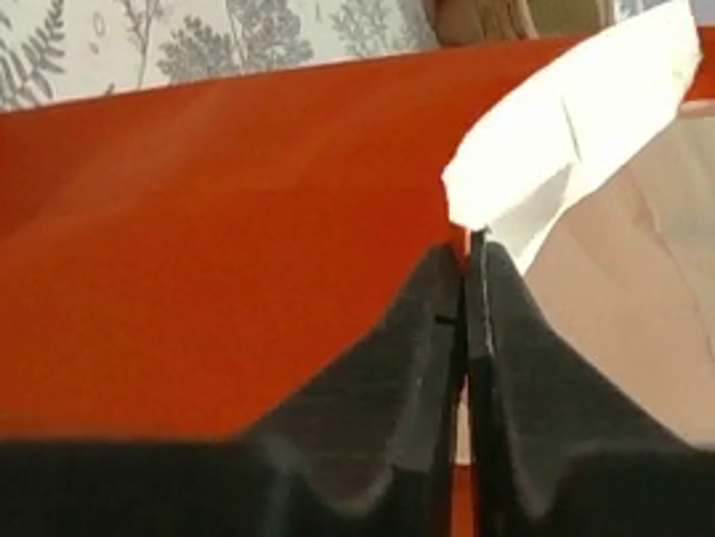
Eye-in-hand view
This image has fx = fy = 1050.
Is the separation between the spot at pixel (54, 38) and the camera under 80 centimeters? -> Yes.
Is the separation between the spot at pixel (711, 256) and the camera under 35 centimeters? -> Yes.
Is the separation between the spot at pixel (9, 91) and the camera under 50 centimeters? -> Yes.
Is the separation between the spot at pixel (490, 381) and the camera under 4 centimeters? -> No.
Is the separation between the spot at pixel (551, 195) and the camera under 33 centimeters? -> Yes.
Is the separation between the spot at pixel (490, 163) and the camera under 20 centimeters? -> Yes.
